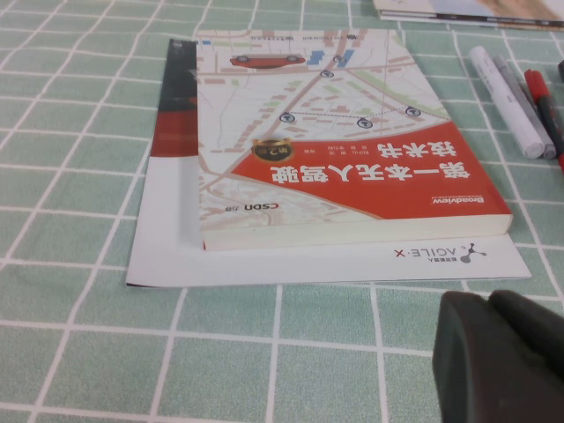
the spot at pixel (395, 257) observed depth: 0.306 m
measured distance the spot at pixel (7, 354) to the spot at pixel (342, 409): 0.165 m
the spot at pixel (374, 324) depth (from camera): 0.273 m
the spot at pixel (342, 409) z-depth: 0.239 m
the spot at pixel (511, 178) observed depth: 0.360 m
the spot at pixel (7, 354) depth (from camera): 0.266 m
